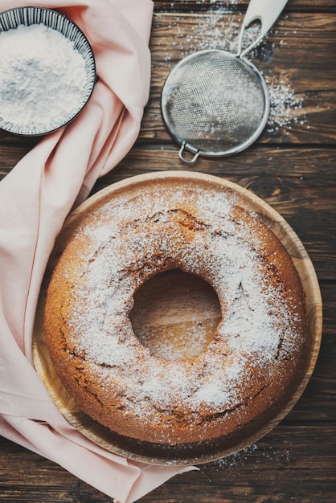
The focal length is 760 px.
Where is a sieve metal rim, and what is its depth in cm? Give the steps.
Position in the image: (211, 152)
Edge pixels: (182, 160), (244, 58)
Size in the image = √((244 - 182)² + (160 - 58)²) = 119 px
Actual size ≈ 12.0 cm
Distance = focal length · actual size / size in the image = 760 · 12.0 / 119 = 76.6 cm
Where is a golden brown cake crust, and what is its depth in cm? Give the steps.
Position in the image: (233, 346)
Edge pixels: (81, 226), (272, 404)
Size in the image = √((272 - 81)² + (404 - 226)²) = 261 px
Actual size ≈ 23.3 cm
Distance = focal length · actual size / size in the image = 760 · 23.3 / 261 = 67.8 cm
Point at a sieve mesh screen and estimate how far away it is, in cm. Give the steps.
Position in the image: (213, 101)
Edge pixels: (162, 94), (264, 108)
Size in the image = √((264 - 162)² + (108 - 94)²) = 103 px
Actual size ≈ 10.4 cm
Distance = focal length · actual size / size in the image = 760 · 10.4 / 103 = 76.7 cm
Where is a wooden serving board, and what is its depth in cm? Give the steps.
Position in the image: (180, 323)
Edge pixels: (122, 453), (243, 188)
Size in the image = √((243 - 122)² + (453 - 188)²) = 291 px
Actual size ≈ 27.9 cm
Distance = focal length · actual size / size in the image = 760 · 27.9 / 291 = 72.9 cm
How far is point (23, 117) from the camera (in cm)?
71.9
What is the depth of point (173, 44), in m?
0.77
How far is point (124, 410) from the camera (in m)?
0.68
